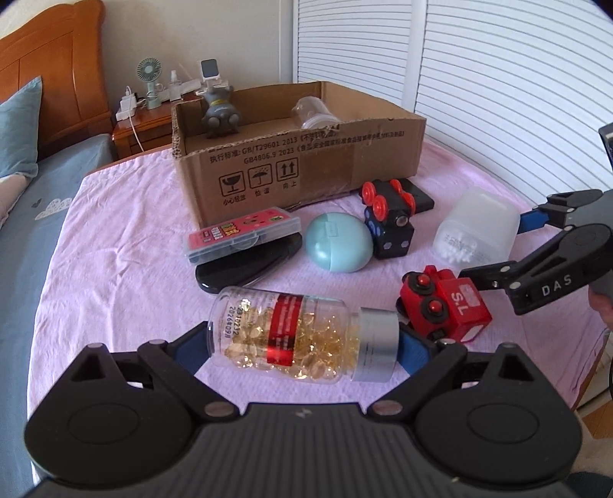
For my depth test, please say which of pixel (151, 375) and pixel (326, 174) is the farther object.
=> Pixel (326, 174) is more distant.
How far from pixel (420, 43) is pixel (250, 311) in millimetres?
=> approx 733 mm
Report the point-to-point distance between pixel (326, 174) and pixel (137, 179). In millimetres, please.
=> It's about 251 mm.
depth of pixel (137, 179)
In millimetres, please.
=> 323 mm from the camera.
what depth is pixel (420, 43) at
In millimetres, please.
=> Roughly 506 mm from the viewpoint.
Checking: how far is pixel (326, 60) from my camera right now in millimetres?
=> Its depth is about 921 mm.
